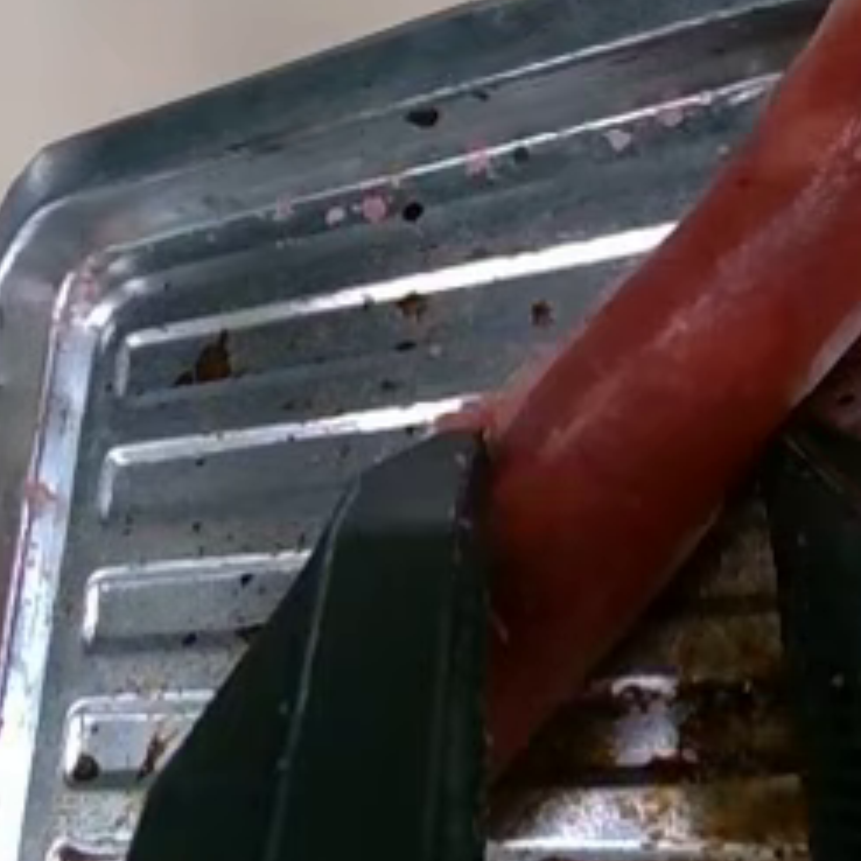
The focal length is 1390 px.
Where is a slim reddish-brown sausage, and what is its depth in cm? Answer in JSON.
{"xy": [621, 453], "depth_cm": 9.3}
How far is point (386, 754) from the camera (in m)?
0.064
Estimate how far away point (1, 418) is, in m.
0.139
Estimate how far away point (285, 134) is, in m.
0.133
